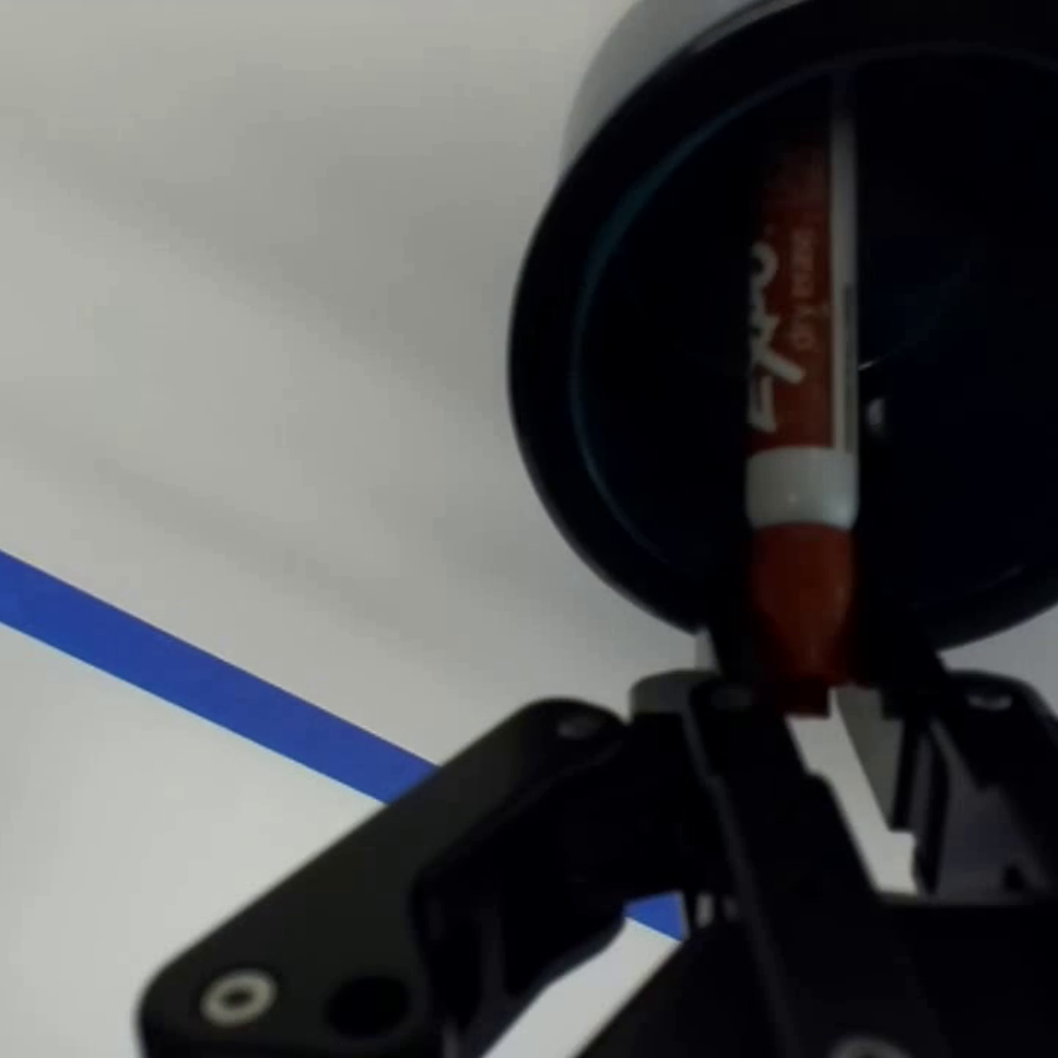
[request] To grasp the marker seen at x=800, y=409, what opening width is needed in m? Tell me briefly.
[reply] I'd say 0.014 meters.
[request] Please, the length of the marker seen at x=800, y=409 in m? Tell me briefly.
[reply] Maybe 0.080 meters.
